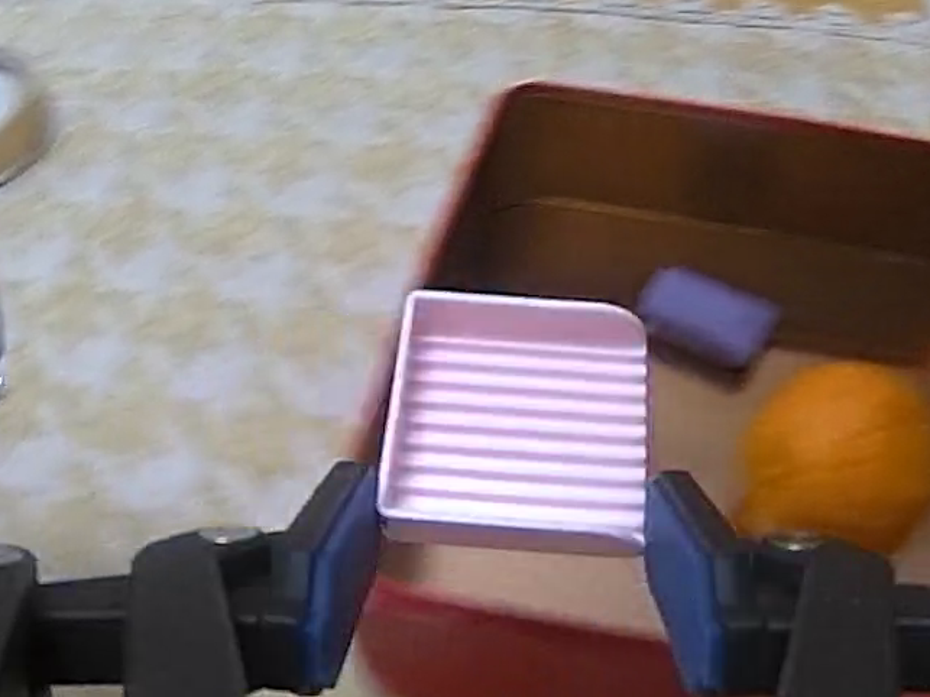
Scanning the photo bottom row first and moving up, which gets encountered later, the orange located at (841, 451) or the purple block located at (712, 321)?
The purple block.

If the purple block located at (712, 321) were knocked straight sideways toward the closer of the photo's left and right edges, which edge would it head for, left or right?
Right.

